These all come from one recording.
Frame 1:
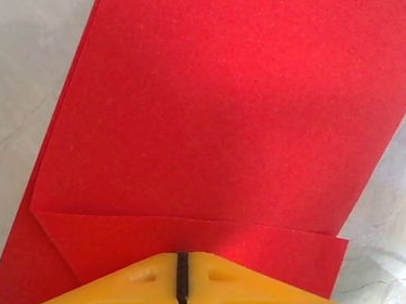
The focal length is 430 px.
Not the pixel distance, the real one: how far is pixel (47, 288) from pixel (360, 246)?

~108mm.

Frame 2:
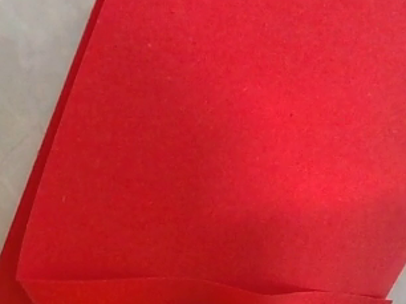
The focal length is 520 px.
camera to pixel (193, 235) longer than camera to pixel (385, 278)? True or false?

False.

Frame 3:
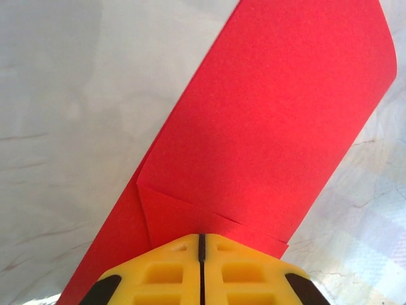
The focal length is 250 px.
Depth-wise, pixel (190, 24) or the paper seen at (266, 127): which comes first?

Pixel (190, 24).

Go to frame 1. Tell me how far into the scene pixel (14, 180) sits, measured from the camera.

~63mm.

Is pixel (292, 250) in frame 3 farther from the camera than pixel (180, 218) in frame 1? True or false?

True.

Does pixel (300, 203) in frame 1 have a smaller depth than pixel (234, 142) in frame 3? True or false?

False.

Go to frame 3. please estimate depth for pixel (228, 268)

~69mm.

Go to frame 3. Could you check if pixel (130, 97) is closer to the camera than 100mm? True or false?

True.

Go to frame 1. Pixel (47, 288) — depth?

~77mm.

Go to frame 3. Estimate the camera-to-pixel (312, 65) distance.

~92mm.

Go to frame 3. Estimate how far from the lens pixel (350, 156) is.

~135mm.

